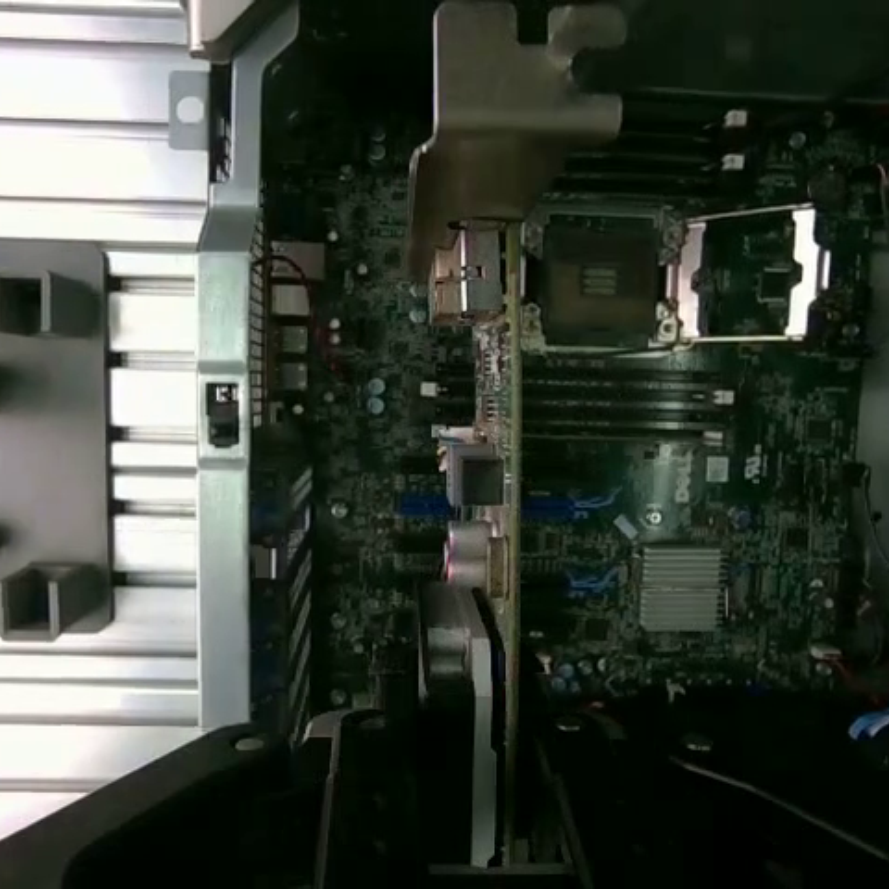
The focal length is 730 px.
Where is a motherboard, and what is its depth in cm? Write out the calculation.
Pixel: (686, 458)
Edges: (295, 418), (858, 395)
Size in the image = sqrt((858 - 295)**2 + (418 - 395)**2) = 563 px
Actual size ~ 29.6 cm
Depth = focal length * actual size / size in the image = 730 * 29.6 / 563 = 38.4 cm
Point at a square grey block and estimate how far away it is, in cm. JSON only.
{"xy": [28, 304], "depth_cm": 36.4}
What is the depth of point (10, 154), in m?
0.378
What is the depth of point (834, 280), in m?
0.377
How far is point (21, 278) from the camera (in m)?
0.342
